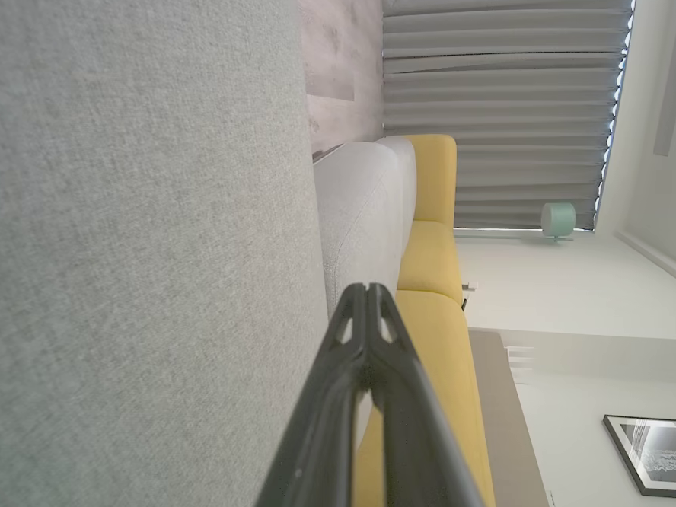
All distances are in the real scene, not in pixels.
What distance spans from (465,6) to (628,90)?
1.521m

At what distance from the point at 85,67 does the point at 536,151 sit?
3770mm

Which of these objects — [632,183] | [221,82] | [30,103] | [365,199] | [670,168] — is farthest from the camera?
[632,183]

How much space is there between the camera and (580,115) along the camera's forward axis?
3.098 m

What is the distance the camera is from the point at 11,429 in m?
0.105

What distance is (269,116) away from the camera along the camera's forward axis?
0.265 m

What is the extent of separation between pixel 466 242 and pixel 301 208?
10.371 ft

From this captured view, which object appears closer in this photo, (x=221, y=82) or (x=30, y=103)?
(x=30, y=103)

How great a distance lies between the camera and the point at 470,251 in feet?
9.977

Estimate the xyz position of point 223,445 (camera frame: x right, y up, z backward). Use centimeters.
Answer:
(-6.3, -10.6, -20.4)

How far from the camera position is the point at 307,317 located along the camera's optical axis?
0.343m

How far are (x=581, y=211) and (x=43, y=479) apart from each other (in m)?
4.072

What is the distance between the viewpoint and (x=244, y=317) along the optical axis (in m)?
0.226

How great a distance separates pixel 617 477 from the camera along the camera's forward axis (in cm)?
134.7

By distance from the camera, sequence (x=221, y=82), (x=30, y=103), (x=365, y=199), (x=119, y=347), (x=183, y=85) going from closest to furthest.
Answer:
(x=30, y=103)
(x=119, y=347)
(x=183, y=85)
(x=221, y=82)
(x=365, y=199)

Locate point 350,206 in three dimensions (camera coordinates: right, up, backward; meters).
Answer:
(0.028, 0.100, -0.801)

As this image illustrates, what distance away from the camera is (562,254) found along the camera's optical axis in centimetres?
288.6

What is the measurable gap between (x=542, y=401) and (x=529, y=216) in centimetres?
221.8

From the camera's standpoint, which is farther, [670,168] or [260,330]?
[670,168]

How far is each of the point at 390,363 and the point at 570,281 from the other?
282.9 cm

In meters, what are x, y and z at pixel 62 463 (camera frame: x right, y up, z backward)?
(-0.088, -0.067, -0.118)

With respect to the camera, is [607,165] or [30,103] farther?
[607,165]

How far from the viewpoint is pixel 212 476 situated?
19.5 centimetres
